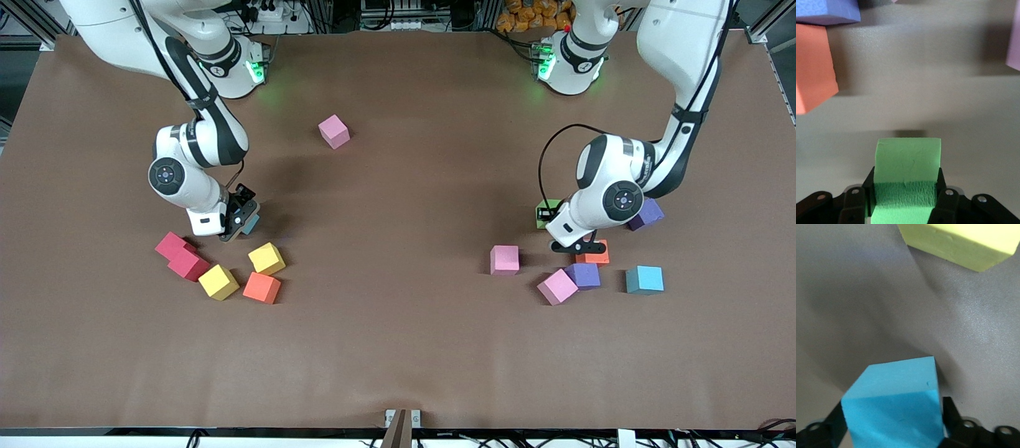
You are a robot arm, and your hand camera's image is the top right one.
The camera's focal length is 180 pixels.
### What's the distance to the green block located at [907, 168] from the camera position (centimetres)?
14.2 centimetres or so.

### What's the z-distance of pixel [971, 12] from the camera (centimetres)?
I'd estimate 15.4 centimetres.

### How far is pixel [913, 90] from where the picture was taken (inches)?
Pixel [913, 90] sits about 7.3 inches away.

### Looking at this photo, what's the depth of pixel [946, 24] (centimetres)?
Looks like 15.9 centimetres.

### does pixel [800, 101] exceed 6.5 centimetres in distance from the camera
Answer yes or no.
Yes

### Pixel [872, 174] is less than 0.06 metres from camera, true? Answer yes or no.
No

